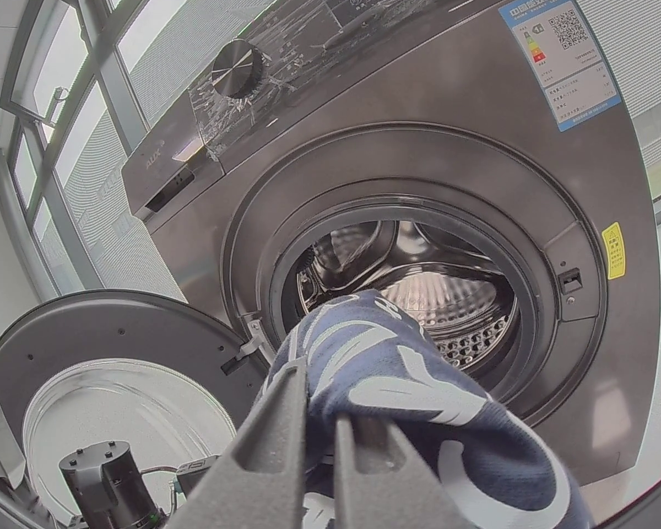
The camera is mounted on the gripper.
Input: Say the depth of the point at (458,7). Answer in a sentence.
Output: The point at (458,7) is at a depth of 6.2 in.
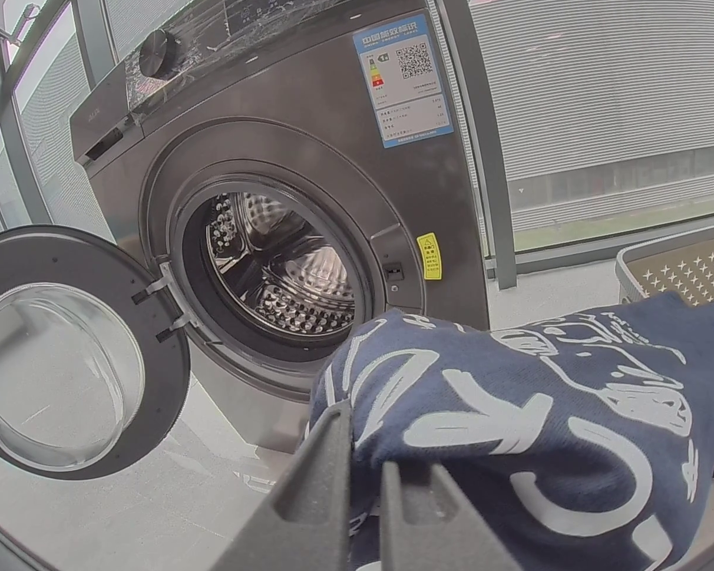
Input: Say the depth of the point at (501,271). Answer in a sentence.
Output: The point at (501,271) is at a depth of 39.0 in.
